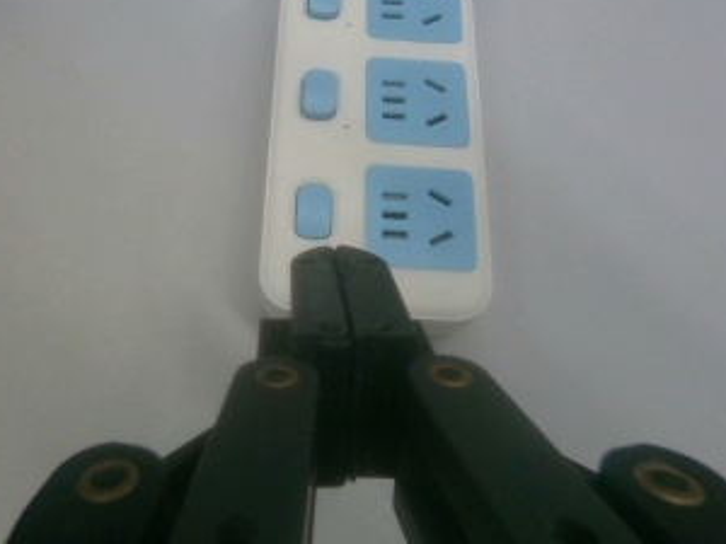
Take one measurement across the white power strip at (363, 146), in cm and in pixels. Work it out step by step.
Physical size ~ 7.0 cm
Endpoints: (269, 146), (482, 146)
Size in pixels = 482 - 269 = 213 px
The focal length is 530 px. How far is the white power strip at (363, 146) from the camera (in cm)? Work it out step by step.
Depth = focal length * physical size / size in pixels = 530 * 7.0 / 213 = 17.4 cm
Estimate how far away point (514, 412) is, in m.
0.065
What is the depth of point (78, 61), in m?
0.214
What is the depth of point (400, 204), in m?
0.166
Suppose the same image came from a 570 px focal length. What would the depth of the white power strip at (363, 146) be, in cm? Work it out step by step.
Depth = focal length * physical size / size in pixels = 570 * 7.0 / 213 = 18.7 cm
